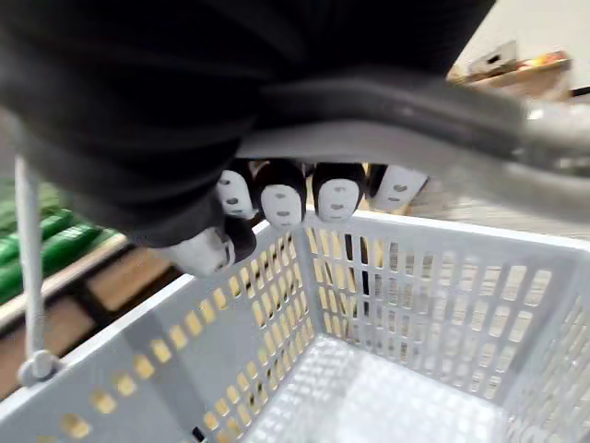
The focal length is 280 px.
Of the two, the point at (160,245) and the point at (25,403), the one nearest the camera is the point at (160,245).
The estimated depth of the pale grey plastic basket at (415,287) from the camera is 0.254 m.
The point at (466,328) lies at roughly 0.241 m from the camera.
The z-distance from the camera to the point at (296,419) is 0.285 m.
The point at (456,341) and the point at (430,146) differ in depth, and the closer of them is the point at (430,146).
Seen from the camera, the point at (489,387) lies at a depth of 0.256 m.
